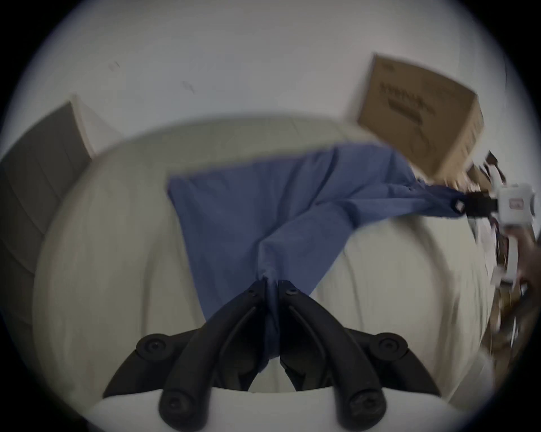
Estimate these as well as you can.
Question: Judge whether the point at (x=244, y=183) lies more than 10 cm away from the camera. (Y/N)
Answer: Y

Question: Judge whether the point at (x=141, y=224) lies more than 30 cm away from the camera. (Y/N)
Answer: N

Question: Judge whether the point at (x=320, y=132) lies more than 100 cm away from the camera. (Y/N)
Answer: N

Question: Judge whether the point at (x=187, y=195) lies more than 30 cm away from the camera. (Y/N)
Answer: N

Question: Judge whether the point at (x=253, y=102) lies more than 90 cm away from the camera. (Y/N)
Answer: N

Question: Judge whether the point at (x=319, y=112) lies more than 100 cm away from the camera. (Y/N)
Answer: N

